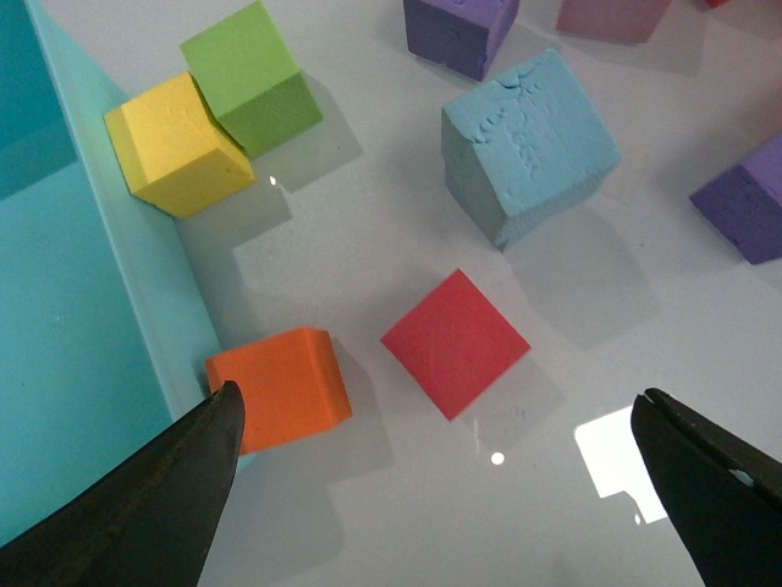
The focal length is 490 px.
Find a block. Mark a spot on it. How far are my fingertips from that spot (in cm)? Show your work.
Where the fingertips would meet: at (433, 403), depth: about 10.2 cm
Block: at (455, 343), depth: about 26.2 cm
Forward = object depth - fingertip depth = 26.2 - 10.2 = 16.0 cm
Right of the fingertips: about 2.6 cm
Down from the fingertips: about 0.1 cm
Straight-line distance = sqrt(forward^2 + right^2 + down^2) = sqrt(16.0^2 + 2.6^2 + 0.1^2) = 16.2 cm
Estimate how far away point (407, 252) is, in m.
0.34
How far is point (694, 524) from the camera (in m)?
0.08
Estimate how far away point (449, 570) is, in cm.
30.6
